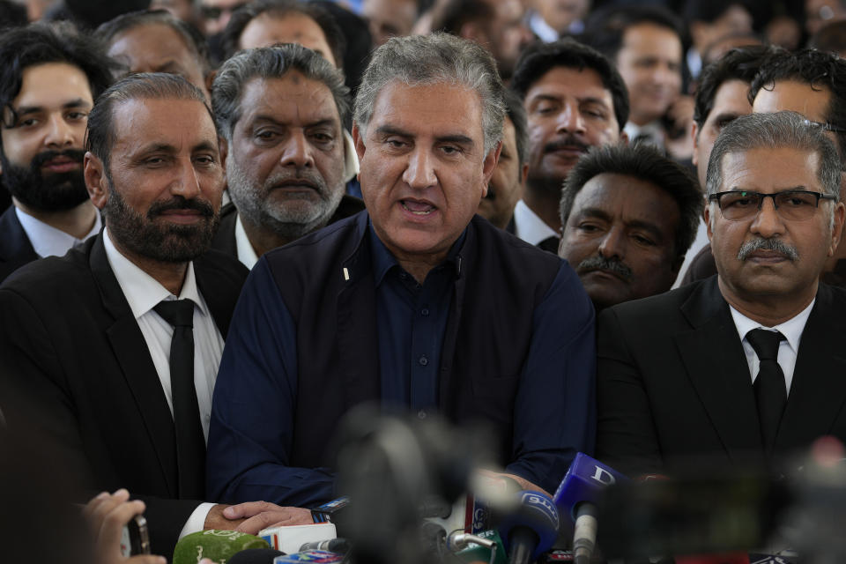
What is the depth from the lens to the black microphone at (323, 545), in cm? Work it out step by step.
Opposite edges: (302, 546), (347, 550)
Physical size across the view ~ 9.1 cm
Size in the image = sqrt((347 - 302)**2 + (550 - 546)**2) = 45 px
Focal length ~ 1130 px
Depth = focal length * physical size / size in the image = 1130 * 9.1 / 45 = 228.5 cm
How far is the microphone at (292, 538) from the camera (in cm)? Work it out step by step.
Opposite edges: (259, 536), (335, 529)
Physical size across the view ~ 17.0 cm
Size in the image = sqrt((335 - 259)**2 + (536 - 529)**2) = 76 px
Depth = focal length * physical size / size in the image = 1130 * 17.0 / 76 = 252.8 cm
